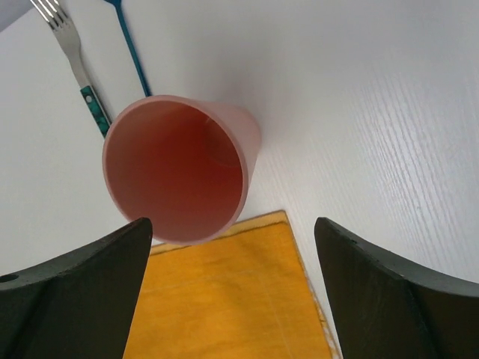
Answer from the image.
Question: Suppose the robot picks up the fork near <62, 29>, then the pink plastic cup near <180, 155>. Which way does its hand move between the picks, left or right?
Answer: right

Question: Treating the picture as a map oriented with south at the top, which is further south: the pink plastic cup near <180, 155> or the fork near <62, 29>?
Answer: the fork

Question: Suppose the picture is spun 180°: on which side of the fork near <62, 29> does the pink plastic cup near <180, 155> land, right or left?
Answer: left

